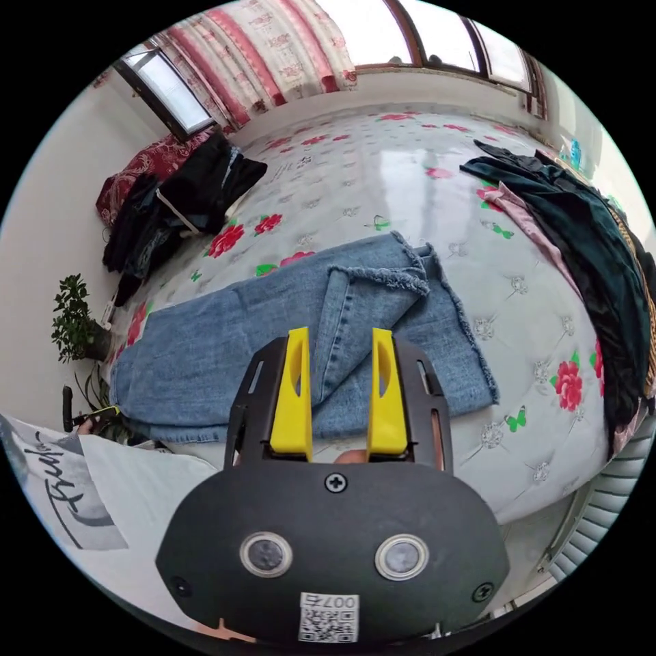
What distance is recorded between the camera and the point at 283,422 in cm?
6.7

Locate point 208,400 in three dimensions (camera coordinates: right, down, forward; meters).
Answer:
(-0.194, 0.104, 0.264)

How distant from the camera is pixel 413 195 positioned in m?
0.32

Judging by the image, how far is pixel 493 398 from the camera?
0.532ft

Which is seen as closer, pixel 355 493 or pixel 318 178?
pixel 355 493

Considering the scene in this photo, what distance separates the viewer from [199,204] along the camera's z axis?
0.41 m

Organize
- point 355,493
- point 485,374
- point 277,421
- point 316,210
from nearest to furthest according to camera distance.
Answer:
point 355,493, point 277,421, point 485,374, point 316,210

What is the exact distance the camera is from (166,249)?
0.55m

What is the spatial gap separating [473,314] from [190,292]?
0.60 m

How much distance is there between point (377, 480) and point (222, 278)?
0.47 m

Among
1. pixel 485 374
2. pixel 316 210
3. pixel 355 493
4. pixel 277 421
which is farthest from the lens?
pixel 316 210

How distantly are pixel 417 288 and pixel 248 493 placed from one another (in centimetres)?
24.0

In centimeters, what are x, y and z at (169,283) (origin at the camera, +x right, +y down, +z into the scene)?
(-54.0, -17.4, 50.1)

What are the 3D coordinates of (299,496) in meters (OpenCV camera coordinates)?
(-0.008, 0.044, 0.041)

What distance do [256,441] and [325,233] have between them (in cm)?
37.2

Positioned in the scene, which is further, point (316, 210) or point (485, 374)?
point (316, 210)

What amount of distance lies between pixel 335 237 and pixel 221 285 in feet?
0.89

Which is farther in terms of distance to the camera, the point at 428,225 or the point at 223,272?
the point at 223,272

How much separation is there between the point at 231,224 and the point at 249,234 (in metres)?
0.15

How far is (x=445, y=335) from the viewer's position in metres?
0.21

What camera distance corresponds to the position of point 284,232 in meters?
0.39

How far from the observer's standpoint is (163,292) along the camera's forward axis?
492 millimetres

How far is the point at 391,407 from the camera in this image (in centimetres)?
7.0
